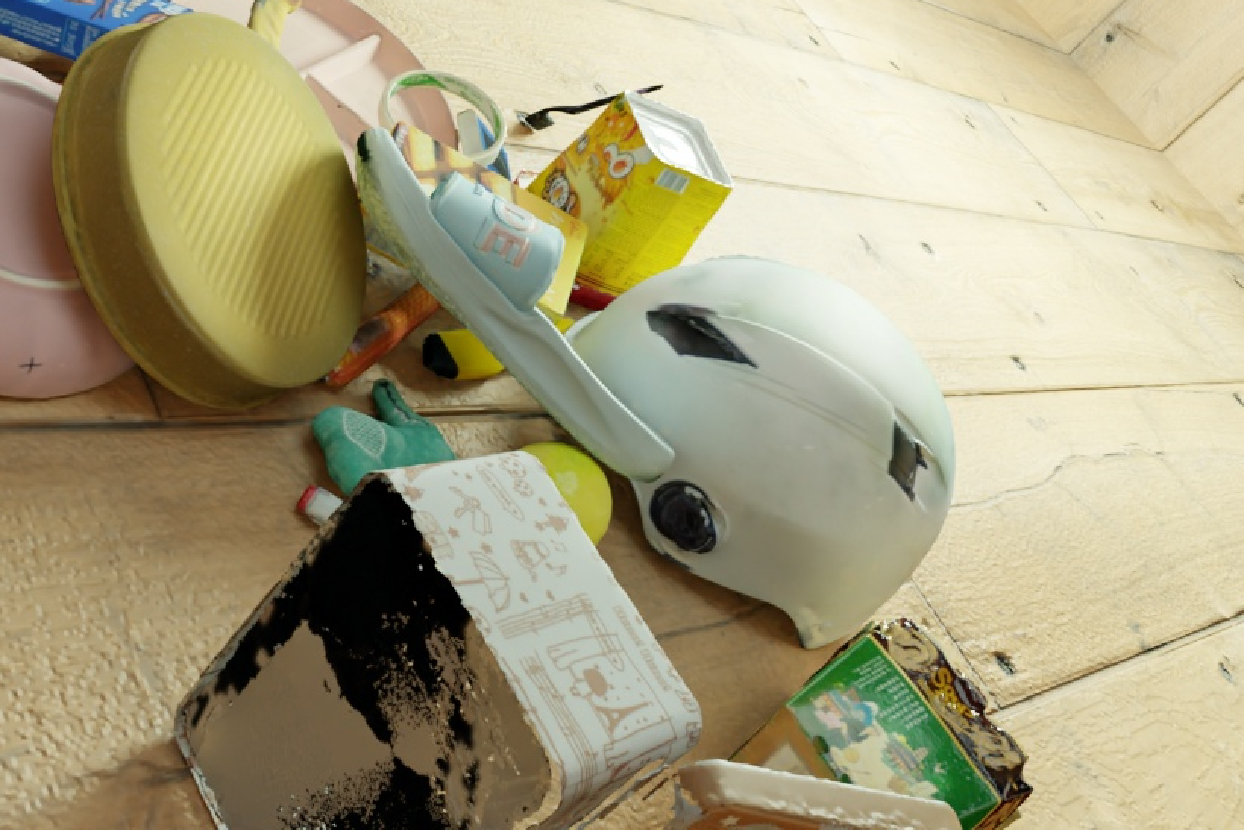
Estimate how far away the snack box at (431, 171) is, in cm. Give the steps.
Opposite edges: (357, 178), (579, 271)
Actual size parallel to the image plane ≈ 14.6 cm
Size in pixels = √((579 - 357)² + (271 - 178)²) = 241 px
Focal length ≈ 1390 px
Distance = focal length × actual size / size in pixels = 1390 × 14.6 / 241 = 84.2 cm
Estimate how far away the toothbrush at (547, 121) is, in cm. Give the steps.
Opposite edges: (517, 120), (660, 89)
Actual size parallel to the image plane ≈ 10.6 cm
Size in pixels = √((660 - 517)² + (120 - 89)²) = 146 px
Distance = focal length × actual size / size in pixels = 1390 × 10.6 / 146 = 100.9 cm
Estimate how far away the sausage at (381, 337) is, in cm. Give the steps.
Opposite edges: (323, 383), (430, 293)
Actual size parallel to the image plane ≈ 8.0 cm
Size in pixels = √((430 - 323)² + (383 - 293)²) = 140 px
Distance = focal length × actual size / size in pixels = 1390 × 8.0 / 140 = 79.4 cm
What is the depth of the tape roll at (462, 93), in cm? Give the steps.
Opposite edges: (382, 91), (506, 137)
Actual size parallel to the image plane ≈ 8.7 cm
Size in pixels = √((506 - 382)² + (137 - 91)²) = 132 px
Distance = focal length × actual size / size in pixels = 1390 × 8.7 / 132 = 91.6 cm
